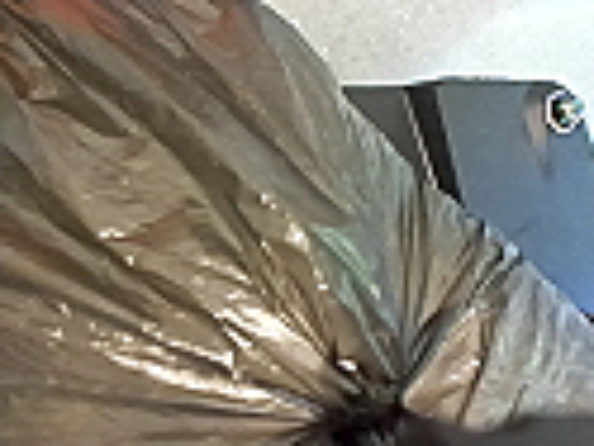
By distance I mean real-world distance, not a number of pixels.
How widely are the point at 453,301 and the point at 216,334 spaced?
0.076 meters

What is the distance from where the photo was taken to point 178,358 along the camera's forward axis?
11.9 centimetres

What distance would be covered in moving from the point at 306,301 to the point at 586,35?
1222mm

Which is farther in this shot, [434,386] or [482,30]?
[482,30]

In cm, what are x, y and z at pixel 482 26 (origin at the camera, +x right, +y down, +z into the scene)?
(39.9, -42.6, 94.2)

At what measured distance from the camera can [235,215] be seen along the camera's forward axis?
0.424 ft

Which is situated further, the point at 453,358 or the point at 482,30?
the point at 482,30

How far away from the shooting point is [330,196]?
13.7 cm

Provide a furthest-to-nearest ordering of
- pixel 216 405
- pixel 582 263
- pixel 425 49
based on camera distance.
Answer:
pixel 425 49 > pixel 582 263 > pixel 216 405

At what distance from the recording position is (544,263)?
529mm

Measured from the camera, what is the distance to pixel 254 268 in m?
0.125

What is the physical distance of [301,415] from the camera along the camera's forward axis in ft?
0.390

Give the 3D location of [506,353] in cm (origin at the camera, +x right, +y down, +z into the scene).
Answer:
(6.6, 4.2, 13.8)

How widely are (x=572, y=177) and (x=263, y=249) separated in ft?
1.898

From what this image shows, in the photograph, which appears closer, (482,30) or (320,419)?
(320,419)

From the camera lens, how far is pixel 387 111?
22.46 inches

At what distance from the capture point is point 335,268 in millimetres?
126

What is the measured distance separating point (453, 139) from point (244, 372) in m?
0.481

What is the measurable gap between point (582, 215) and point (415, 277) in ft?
1.747

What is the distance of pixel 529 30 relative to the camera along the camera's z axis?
3.217 feet

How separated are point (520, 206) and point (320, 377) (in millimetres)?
499

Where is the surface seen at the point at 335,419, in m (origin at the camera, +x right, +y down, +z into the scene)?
(0.010, 0.055, 0.120)

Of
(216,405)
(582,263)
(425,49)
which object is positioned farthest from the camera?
(425,49)
